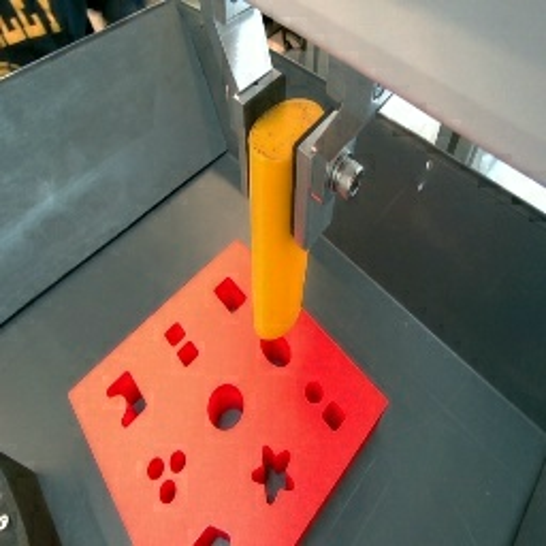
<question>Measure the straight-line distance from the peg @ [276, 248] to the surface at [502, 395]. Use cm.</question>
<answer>approx. 35.8 cm</answer>
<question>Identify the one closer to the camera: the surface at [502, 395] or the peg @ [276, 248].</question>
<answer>the peg @ [276, 248]</answer>
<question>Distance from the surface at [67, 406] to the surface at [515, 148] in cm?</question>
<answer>approx. 44.3 cm</answer>
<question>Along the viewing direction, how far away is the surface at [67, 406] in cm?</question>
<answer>approx. 38.0 cm</answer>
